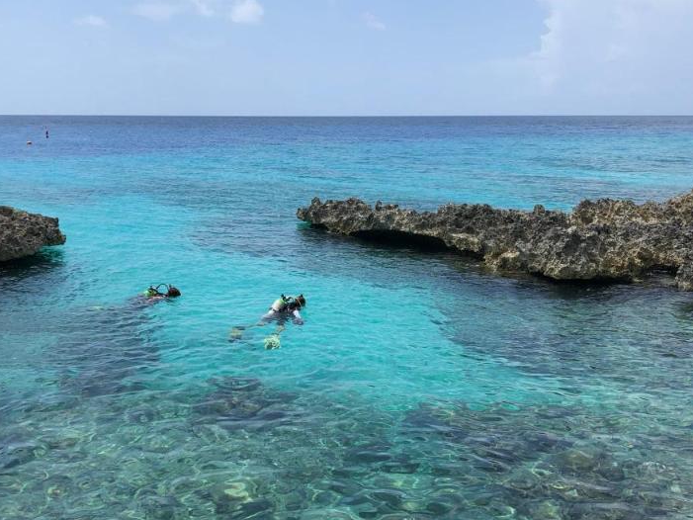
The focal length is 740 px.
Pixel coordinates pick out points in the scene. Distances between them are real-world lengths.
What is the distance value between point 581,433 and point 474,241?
1359 centimetres

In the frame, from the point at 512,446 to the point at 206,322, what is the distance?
315 inches

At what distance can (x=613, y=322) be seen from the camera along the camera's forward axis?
17186mm

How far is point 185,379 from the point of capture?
1271cm

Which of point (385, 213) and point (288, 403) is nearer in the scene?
point (288, 403)

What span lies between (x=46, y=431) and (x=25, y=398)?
58.9 inches

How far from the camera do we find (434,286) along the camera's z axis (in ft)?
68.1

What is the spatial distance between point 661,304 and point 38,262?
1756 cm

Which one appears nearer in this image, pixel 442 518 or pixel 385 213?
pixel 442 518

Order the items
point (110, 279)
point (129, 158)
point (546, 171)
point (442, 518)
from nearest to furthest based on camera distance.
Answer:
point (442, 518), point (110, 279), point (546, 171), point (129, 158)

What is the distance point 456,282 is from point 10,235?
13300 mm

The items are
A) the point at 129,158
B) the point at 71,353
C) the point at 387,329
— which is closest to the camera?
the point at 71,353

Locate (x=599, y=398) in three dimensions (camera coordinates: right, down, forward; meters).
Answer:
(4.06, 2.24, 12.46)

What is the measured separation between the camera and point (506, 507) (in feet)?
29.2

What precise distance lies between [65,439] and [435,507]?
5.12 meters

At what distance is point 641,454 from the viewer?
34.3ft

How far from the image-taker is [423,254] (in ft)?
82.2

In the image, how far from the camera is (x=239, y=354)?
46.7ft

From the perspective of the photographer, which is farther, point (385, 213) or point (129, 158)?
point (129, 158)

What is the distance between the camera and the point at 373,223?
1062 inches

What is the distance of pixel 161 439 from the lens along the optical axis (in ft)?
33.7

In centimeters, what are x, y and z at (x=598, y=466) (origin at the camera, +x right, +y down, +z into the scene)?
(326, 268, 1006)

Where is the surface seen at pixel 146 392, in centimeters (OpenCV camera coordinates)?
(-327, 217, 1199)
